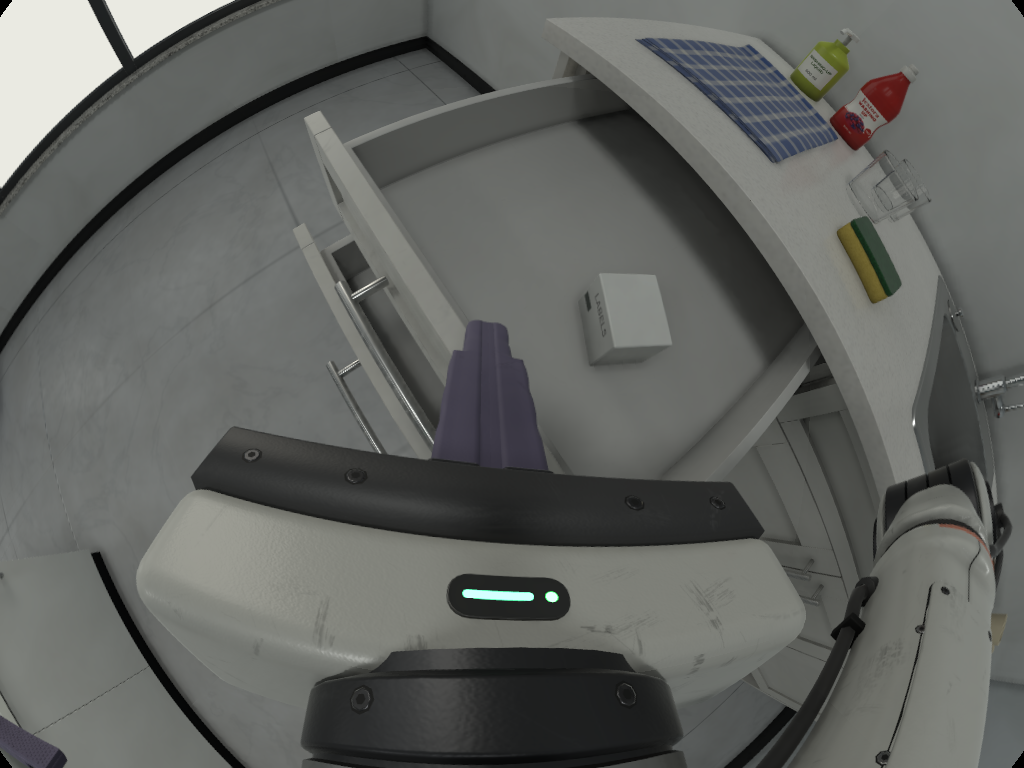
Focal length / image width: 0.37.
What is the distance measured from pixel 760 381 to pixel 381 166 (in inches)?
19.31

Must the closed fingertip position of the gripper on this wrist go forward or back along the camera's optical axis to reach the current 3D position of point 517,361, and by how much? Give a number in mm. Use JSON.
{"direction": "back", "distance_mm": 46}

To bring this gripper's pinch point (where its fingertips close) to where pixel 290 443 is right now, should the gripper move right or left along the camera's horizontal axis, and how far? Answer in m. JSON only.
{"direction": "left", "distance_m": 0.033}

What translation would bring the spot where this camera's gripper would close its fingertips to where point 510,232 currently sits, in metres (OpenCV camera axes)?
(0.013, -0.138, 0.176)

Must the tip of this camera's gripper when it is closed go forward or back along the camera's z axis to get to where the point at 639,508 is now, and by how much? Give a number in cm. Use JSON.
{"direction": "back", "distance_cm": 13.1}

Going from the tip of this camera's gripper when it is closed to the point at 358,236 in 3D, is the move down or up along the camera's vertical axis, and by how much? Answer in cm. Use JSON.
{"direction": "up", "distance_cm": 13.0}

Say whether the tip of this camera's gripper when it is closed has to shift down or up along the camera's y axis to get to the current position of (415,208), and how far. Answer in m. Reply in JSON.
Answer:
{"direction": "up", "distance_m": 0.167}

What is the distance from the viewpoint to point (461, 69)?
4.536ft

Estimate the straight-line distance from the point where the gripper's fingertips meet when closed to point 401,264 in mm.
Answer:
90

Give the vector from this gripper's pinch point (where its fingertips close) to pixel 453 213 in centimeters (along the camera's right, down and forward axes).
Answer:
(-4.8, -16.0, 17.1)

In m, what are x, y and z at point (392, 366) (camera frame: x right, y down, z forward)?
(-0.095, -0.014, 0.292)

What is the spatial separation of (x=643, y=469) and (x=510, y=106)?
42.4 cm

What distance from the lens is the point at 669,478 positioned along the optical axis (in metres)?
0.33

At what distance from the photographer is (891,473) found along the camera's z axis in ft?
0.81

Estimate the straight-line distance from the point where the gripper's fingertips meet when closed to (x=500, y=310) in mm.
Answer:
162

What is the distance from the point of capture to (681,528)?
0.07m

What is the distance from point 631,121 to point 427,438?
539 mm

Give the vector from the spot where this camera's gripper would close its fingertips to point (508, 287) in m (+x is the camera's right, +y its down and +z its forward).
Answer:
(0.012, -0.073, 0.161)

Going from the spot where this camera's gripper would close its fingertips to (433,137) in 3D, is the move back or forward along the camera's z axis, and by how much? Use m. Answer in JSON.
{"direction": "forward", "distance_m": 0.137}

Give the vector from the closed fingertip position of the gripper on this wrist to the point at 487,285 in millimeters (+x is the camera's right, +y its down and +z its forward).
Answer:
(-9, -74, 158)
